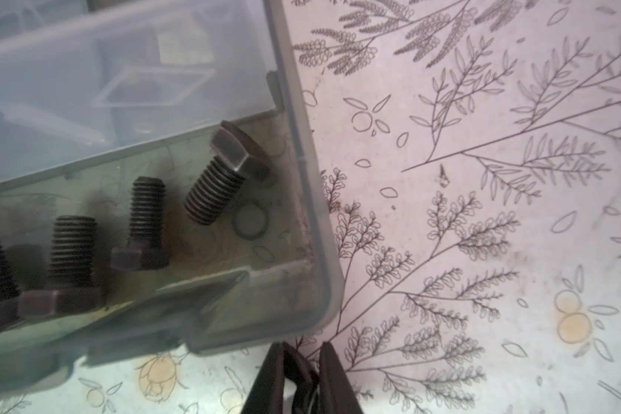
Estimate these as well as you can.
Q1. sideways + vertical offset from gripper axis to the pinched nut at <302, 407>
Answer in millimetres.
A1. The move is 1 millimetre right and 10 millimetres down.

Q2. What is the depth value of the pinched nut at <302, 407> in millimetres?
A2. Around 89 millimetres.

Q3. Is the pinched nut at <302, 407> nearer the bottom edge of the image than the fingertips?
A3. Yes.

